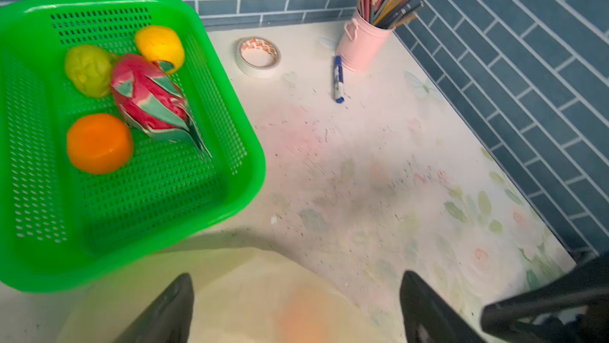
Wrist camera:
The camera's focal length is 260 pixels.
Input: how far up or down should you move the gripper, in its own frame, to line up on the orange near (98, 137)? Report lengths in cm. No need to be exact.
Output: down by 6
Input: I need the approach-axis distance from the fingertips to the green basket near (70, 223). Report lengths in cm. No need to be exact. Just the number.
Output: 18
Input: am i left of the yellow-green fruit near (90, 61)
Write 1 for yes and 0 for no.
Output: 0
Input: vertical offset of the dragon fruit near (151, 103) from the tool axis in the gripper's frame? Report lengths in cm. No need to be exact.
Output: down by 4
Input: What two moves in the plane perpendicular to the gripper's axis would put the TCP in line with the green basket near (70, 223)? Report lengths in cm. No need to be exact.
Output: left by 28 and down by 15
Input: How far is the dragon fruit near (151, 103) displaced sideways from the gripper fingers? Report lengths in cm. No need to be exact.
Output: left by 19
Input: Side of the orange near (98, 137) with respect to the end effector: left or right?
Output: left
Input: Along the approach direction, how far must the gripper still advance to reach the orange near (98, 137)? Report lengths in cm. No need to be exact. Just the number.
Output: 24
